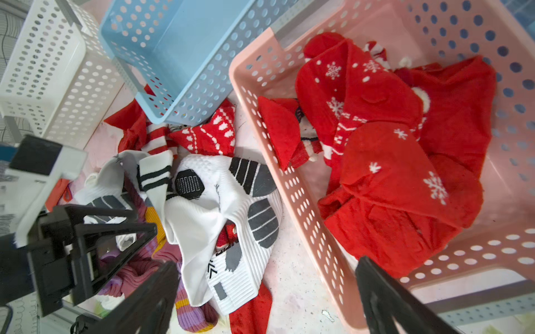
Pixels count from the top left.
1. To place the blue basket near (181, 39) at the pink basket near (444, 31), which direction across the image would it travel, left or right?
Right
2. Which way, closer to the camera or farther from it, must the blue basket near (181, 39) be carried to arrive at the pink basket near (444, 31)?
Closer
